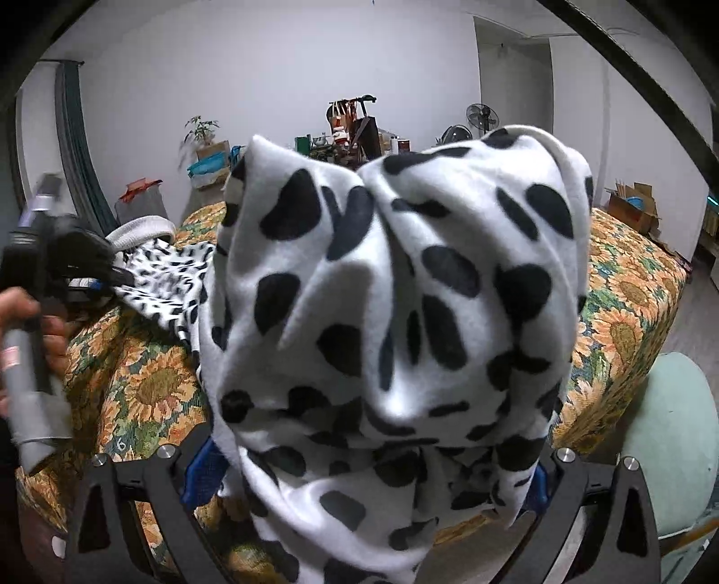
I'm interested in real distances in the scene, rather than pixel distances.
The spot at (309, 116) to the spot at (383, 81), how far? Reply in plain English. Best guess: 0.82 m.
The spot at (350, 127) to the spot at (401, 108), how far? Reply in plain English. Best guess: 1.00 m.
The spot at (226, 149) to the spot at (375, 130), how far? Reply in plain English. Best guess: 1.26 m.
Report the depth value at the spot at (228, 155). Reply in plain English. Depth: 1.78 m.
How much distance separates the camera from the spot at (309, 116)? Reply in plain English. The spot at (309, 116) sits about 1.98 m away.
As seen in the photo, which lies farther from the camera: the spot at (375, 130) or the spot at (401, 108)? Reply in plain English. I think the spot at (401, 108).
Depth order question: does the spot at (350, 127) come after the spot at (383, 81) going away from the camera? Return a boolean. false
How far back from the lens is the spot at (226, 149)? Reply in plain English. The camera is 1.86 m from the spot at (226, 149).
